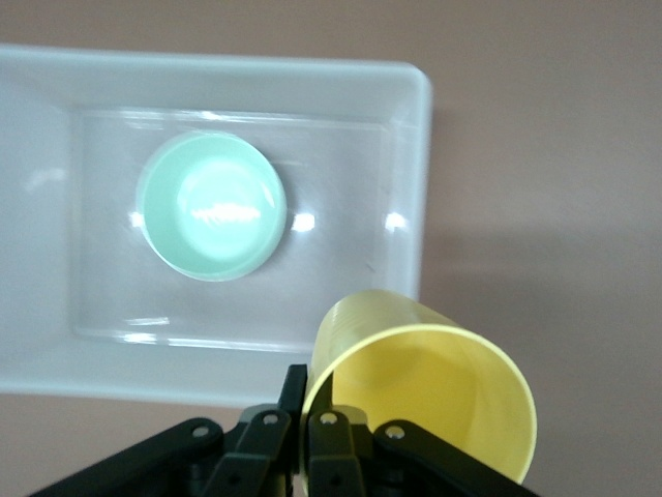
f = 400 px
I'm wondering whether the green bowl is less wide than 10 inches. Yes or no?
yes

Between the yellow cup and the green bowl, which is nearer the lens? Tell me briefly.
Going with the yellow cup.

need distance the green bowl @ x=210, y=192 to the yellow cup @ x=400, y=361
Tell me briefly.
I'd say 9.9 inches.

